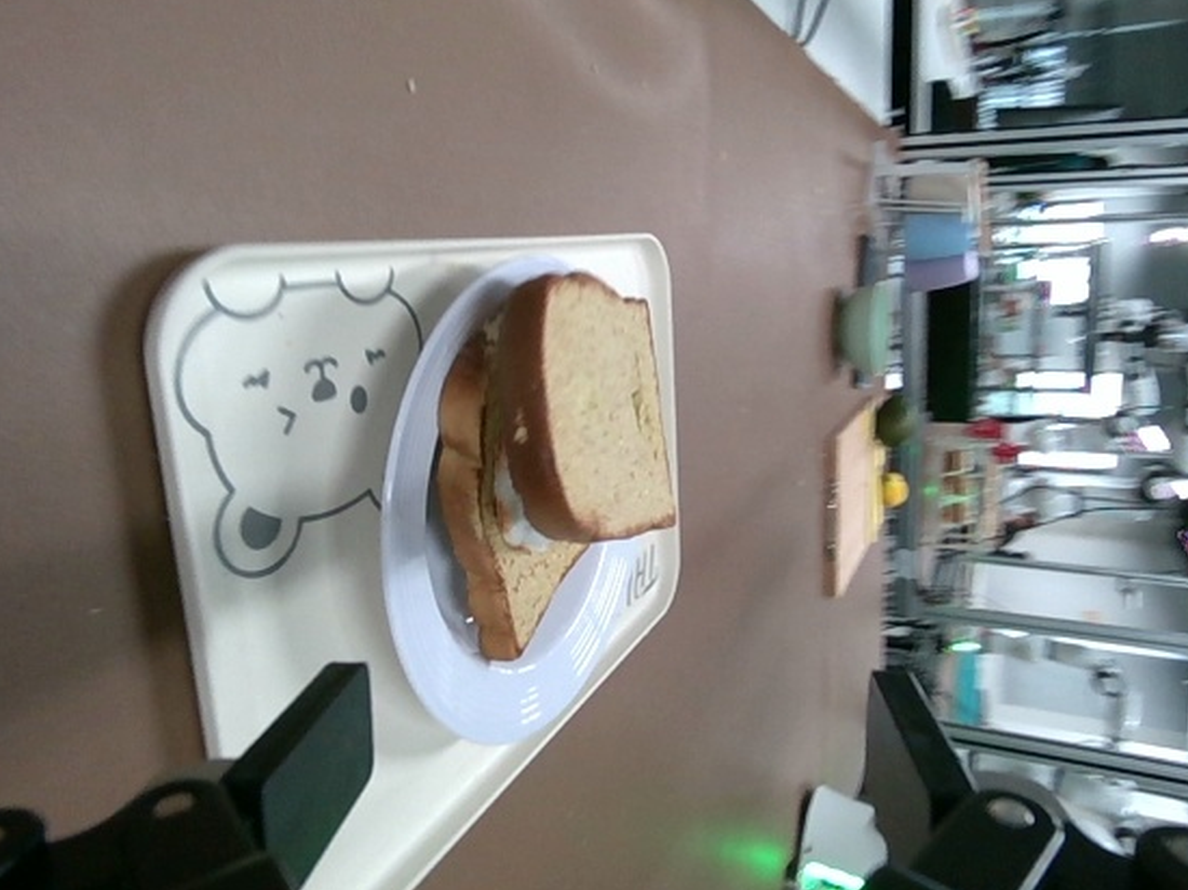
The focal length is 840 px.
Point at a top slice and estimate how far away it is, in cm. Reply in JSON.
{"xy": [577, 368], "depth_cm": 32.3}
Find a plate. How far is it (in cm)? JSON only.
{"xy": [497, 703], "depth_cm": 39.7}
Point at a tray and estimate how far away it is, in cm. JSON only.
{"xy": [247, 325], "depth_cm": 27.7}
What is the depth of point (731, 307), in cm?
74.3
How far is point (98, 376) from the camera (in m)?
0.234
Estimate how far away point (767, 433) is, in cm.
87.0
